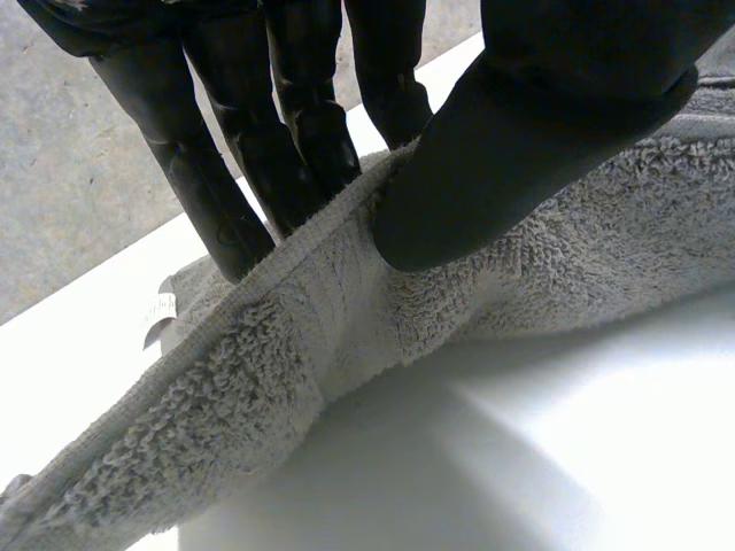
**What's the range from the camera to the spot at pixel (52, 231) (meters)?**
0.601 meters, roughly.

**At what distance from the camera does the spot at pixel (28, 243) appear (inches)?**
It's roughly 23.3 inches from the lens.

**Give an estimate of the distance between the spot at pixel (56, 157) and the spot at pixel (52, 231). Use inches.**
Just about 3.8 inches.

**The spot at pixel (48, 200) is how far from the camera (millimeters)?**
I'd say 590 millimeters.

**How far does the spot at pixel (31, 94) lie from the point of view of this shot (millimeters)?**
Its depth is about 552 millimeters.

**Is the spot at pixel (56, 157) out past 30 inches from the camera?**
nope

